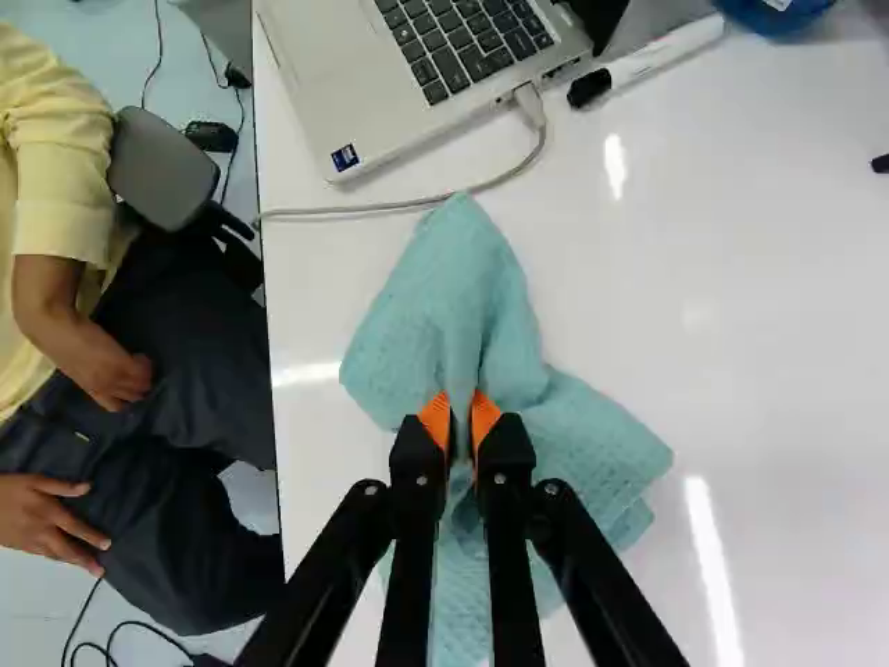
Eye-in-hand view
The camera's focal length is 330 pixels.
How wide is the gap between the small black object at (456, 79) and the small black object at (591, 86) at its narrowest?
around 71 mm
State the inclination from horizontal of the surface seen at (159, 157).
around 1 deg
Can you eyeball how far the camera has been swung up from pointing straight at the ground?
around 14 deg
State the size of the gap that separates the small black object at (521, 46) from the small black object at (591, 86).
around 38 mm
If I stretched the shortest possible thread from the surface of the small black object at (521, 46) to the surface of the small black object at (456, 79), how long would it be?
around 37 mm
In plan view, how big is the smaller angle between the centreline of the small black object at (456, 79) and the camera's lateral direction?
around 68 deg
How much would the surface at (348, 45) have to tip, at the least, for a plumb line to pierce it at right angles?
around 1 deg
